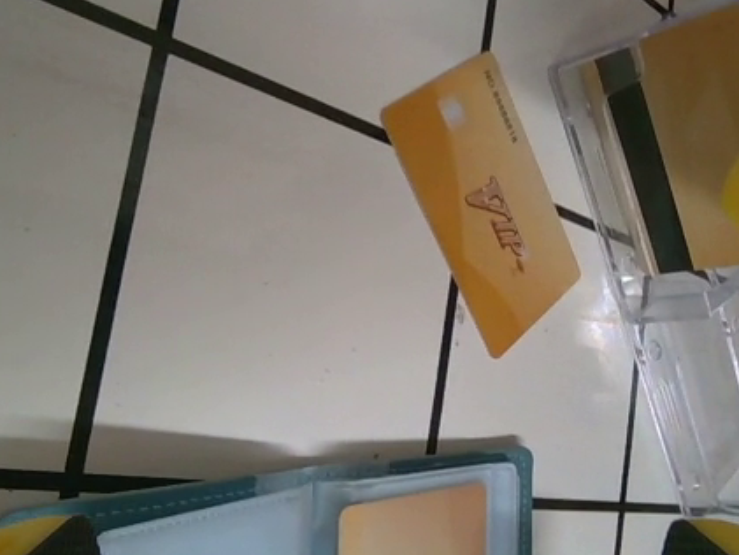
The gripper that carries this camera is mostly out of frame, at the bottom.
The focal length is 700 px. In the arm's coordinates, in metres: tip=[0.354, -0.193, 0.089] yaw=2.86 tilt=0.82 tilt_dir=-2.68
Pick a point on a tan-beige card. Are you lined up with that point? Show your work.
Tan-beige card: at (708, 95)
Going straight down, the gripper lands at: (160, 464)
Error right in the picture ≈ 0.165 m
Error up in the picture ≈ 0.107 m
Picture right, in the arm's axes = (cos(yaw), sin(yaw)) = (cos(2.86), sin(2.86)) = (-0.961, 0.278)
Picture up, in the arm's axes = (-sin(yaw), cos(yaw)) = (-0.278, -0.961)
Move = error right * picture right + error up * picture up = 0.165 * (-0.961, 0.278) + 0.107 * (-0.278, -0.961) = (-0.188, -0.057) m
Goal = tip + move = (0.354, -0.193) + (-0.188, -0.057) = (0.166, -0.250) m
Distance to move = sqrt((-0.188)^2 + (-0.057)^2) = 0.196 m
Lined up (within 0.02 m)? 0.196 >= 0.02, so no
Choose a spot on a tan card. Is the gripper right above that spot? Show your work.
Tan card: at (411, 548)
Going straight down, the gripper lands at: (160, 464)
Error right in the picture ≈ 0.064 m
Error up in the picture ≈ -0.028 m
Picture right, in the arm's axes = (cos(yaw), sin(yaw)) = (cos(2.86), sin(2.86)) = (-0.961, 0.278)
Picture up, in the arm's axes = (-sin(yaw), cos(yaw)) = (-0.278, -0.961)
Move = error right * picture right + error up * picture up = 0.064 * (-0.961, 0.278) + (-0.028) * (-0.278, -0.961) = (-0.054, 0.045) m
Goal = tip + move = (0.354, -0.193) + (-0.054, 0.045) = (0.300, -0.148) m
Distance to move = sqrt((-0.054)^2 + 0.045^2) = 0.070 m
Lined up (within 0.02 m)? 0.070 >= 0.02, so no
